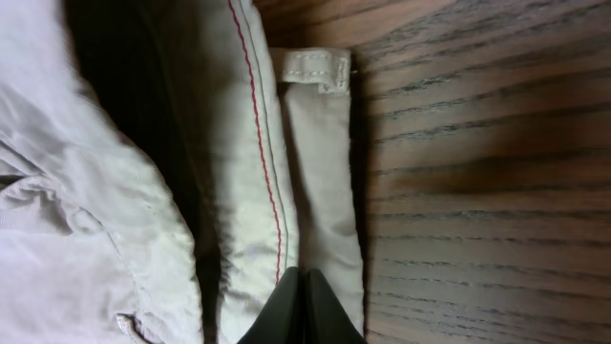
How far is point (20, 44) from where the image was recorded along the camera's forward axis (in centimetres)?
12.5

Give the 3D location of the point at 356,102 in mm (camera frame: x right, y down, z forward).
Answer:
(20, -25, 114)

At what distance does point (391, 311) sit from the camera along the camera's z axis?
0.130 meters

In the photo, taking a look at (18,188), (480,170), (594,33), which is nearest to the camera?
(594,33)

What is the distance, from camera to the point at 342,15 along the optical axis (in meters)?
0.108

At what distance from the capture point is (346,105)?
0.113 metres

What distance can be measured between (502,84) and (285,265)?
4.09 inches

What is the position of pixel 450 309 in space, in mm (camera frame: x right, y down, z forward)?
(56, 53, 118)

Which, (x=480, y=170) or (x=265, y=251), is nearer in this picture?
(x=480, y=170)

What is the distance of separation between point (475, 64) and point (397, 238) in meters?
0.066

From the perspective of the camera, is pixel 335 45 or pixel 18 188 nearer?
pixel 335 45

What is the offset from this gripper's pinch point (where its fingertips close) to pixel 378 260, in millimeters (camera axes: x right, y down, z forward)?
(31, 2, 32)

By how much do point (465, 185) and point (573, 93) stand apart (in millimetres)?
38

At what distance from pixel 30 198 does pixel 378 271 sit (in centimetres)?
21.7

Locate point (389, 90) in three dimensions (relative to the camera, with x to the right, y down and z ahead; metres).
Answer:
(0.030, -0.028, 0.107)

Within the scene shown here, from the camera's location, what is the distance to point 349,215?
0.124m

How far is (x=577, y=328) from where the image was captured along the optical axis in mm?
99

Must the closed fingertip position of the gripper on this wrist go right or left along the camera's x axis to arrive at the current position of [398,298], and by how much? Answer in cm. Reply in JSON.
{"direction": "right", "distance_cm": 4.0}

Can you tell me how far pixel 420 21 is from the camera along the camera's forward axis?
0.097m

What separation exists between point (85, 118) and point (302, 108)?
9.0 centimetres

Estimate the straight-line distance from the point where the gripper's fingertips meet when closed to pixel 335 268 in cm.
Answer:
3.9

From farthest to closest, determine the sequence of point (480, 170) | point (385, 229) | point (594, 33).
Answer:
point (385, 229)
point (480, 170)
point (594, 33)

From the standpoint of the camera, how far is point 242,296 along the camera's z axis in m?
0.150

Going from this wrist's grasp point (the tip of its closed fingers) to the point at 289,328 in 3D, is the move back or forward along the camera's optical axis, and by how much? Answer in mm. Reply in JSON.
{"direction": "back", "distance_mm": 35}

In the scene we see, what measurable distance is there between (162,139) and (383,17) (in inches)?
4.40

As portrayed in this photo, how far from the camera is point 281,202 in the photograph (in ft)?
0.418

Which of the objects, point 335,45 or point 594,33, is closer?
point 594,33
